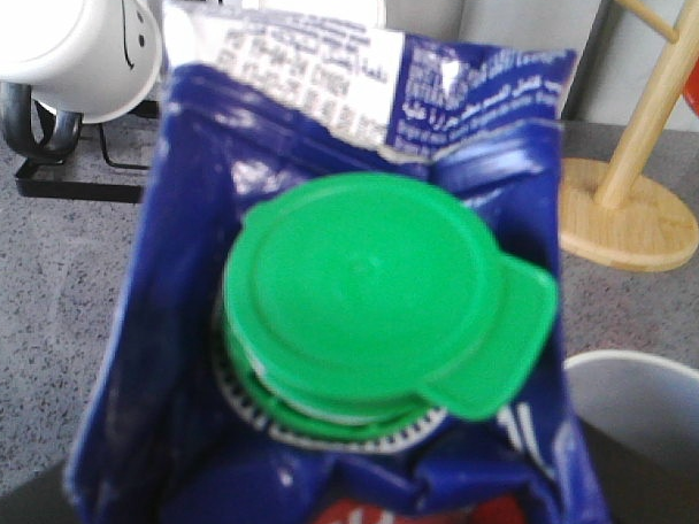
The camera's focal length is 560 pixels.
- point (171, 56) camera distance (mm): 78
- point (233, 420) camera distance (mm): 70
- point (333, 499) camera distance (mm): 68
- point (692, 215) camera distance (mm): 401
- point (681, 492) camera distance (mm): 68
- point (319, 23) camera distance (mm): 83
